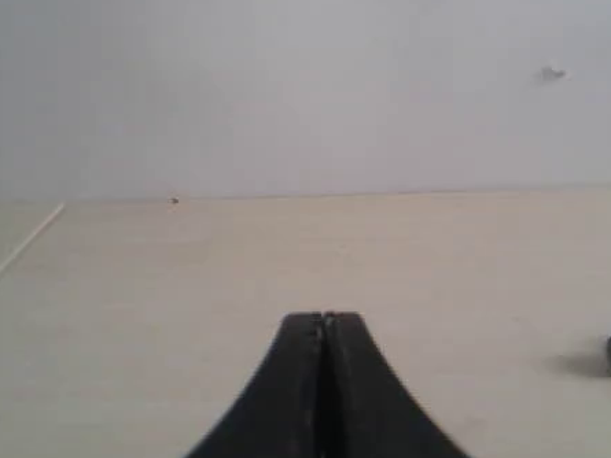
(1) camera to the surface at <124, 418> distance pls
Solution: Approximately 0.445 metres
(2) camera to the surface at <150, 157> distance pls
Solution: Approximately 0.713 metres
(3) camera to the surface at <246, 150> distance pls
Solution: Approximately 0.690 metres
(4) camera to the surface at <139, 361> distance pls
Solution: Approximately 0.496 metres
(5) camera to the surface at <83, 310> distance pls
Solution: Approximately 0.562 metres
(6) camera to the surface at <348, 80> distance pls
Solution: Approximately 0.631 metres
